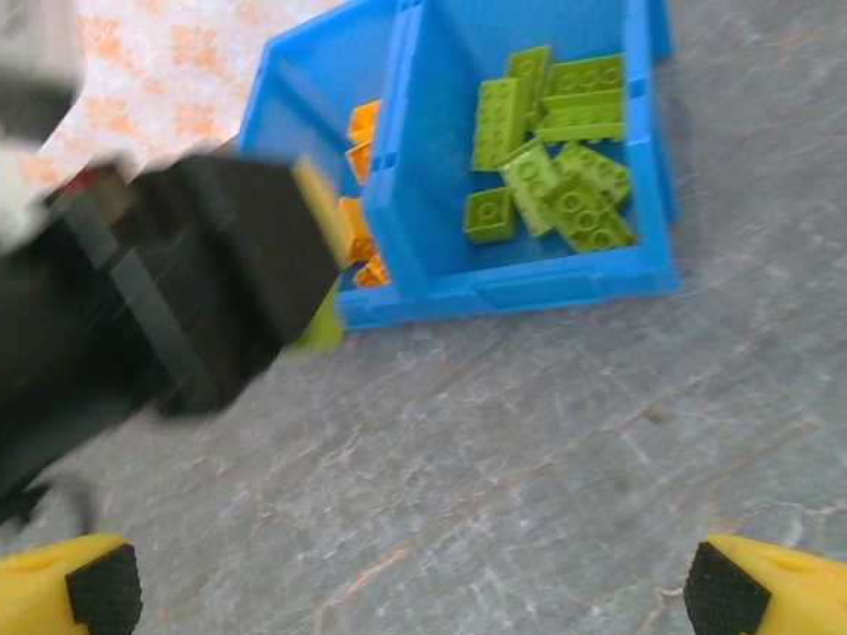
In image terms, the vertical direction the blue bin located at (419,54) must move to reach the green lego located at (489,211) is down.
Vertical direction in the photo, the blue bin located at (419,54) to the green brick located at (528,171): down.
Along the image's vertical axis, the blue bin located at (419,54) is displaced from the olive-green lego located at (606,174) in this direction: up.
